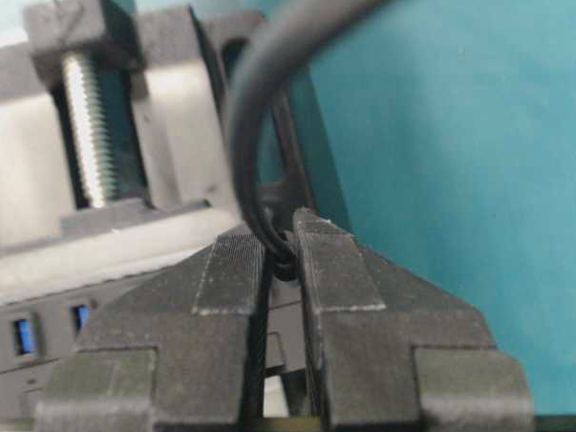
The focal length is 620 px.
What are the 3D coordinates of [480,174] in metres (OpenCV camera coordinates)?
(0.087, -0.019, 0.283)

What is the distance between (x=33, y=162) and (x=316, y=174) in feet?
0.40

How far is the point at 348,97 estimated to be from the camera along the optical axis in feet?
0.95

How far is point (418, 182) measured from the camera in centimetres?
28.2

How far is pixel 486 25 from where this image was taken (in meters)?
0.29

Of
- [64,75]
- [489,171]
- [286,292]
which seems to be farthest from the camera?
[489,171]

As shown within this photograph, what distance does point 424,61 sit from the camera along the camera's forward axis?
292 millimetres

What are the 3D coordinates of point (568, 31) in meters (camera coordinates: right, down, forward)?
(0.133, -0.087, 0.294)

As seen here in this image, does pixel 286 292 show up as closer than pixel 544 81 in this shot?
Yes

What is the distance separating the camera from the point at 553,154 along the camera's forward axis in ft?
0.93

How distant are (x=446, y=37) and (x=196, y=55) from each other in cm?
11.9

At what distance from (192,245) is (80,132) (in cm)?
6.6

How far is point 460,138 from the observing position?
28.6 cm

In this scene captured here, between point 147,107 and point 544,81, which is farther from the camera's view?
point 544,81

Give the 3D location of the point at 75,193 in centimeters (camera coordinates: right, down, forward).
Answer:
(-8.7, -0.9, 25.4)

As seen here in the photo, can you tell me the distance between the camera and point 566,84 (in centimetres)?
29.0

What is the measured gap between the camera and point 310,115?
0.943 ft

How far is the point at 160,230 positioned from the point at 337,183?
93 mm

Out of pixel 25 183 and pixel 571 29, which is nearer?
pixel 25 183

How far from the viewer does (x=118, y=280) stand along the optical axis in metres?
0.22

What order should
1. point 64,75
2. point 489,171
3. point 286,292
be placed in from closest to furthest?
point 286,292 → point 64,75 → point 489,171

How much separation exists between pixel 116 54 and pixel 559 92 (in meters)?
0.20

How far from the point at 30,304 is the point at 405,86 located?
18.6 cm
